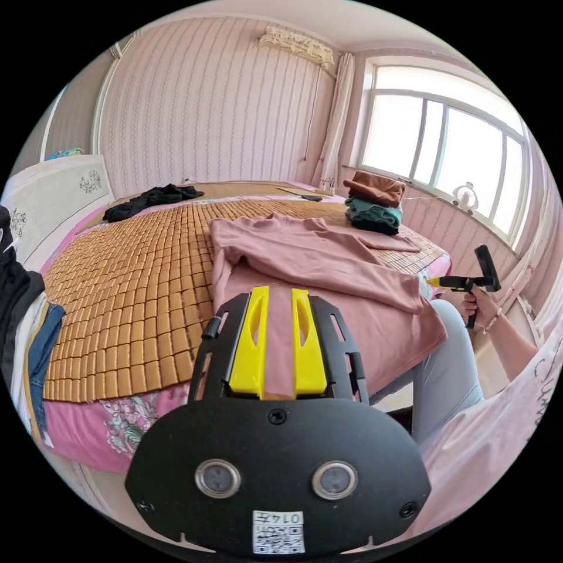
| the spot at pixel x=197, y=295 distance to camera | 10.8 in |
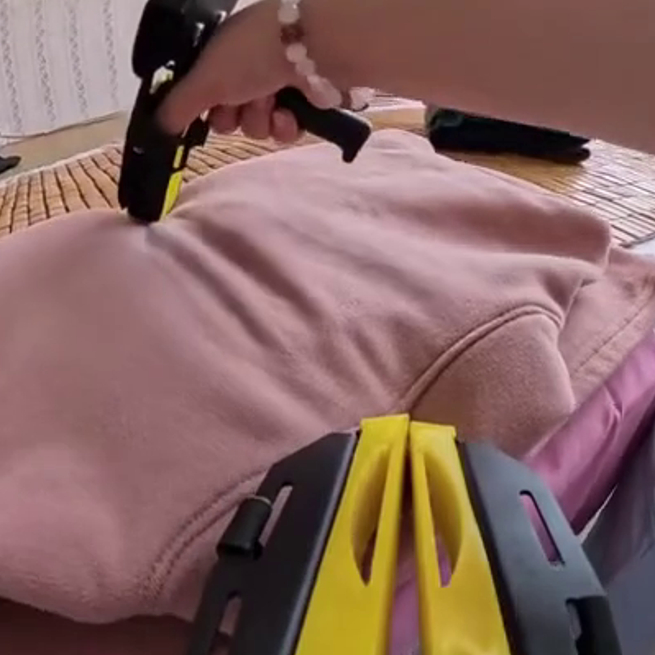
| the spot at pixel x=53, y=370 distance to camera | 6.9 in |
